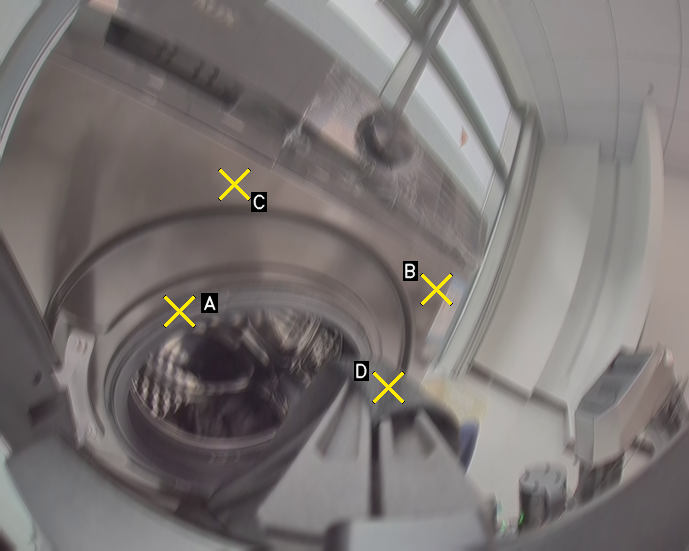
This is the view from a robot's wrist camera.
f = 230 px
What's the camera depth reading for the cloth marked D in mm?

about 78 millimetres

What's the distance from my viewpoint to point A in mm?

about 162 millimetres

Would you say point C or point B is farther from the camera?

point B

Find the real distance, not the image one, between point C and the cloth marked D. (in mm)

about 158 millimetres

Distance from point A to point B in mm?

about 311 millimetres

